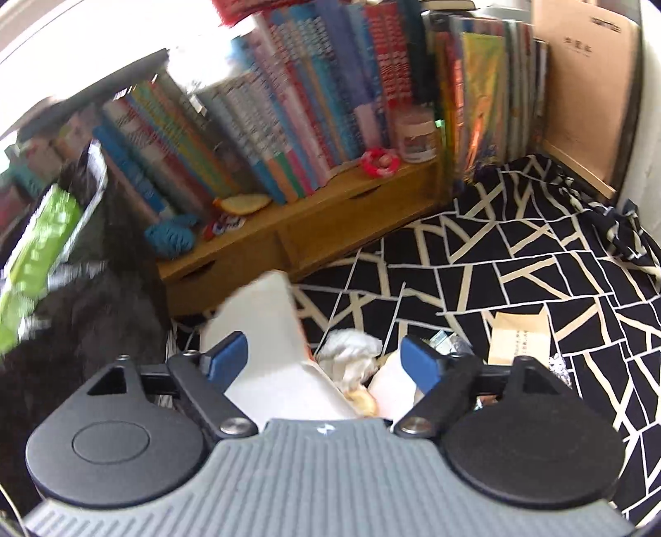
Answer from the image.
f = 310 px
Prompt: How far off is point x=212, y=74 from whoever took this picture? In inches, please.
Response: Looks like 10.4 in.

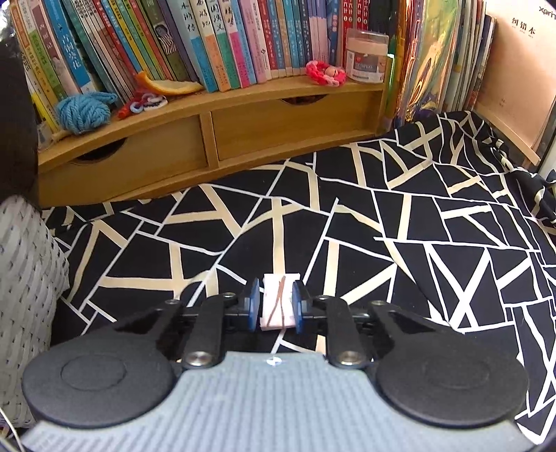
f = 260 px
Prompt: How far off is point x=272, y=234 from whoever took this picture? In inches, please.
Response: Looks like 8.5 in.

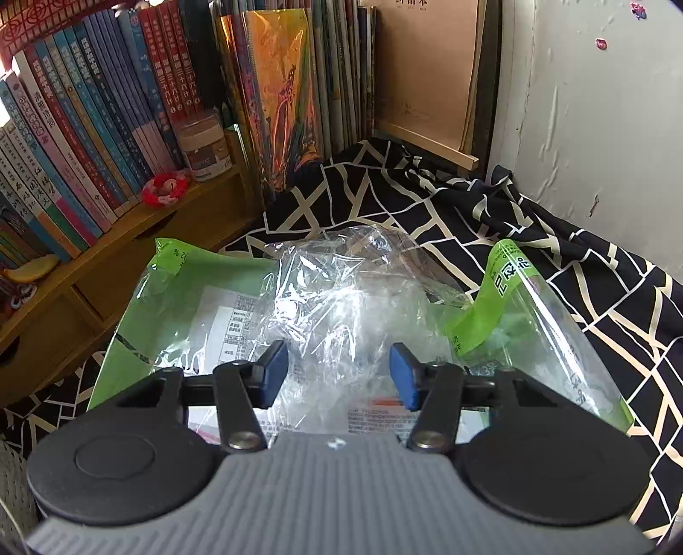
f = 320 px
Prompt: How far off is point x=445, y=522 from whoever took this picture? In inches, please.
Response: Looks like 1.4 in.

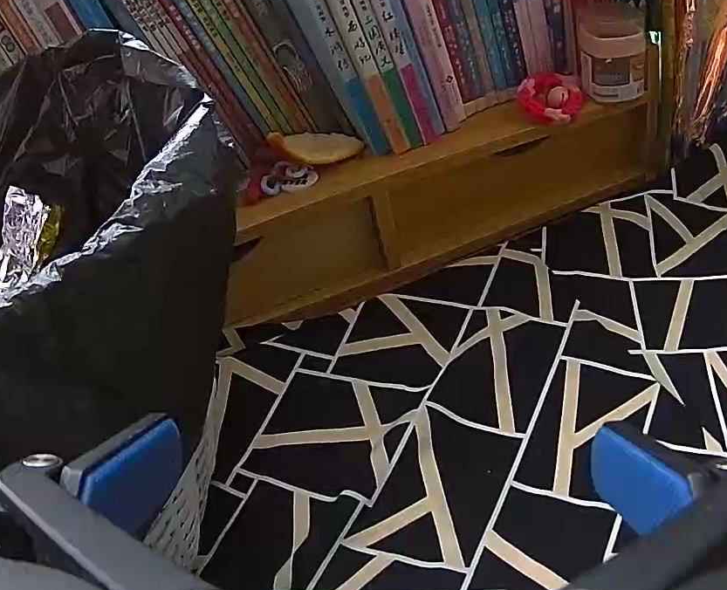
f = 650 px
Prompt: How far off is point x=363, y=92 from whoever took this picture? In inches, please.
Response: Looks like 16.5 in.

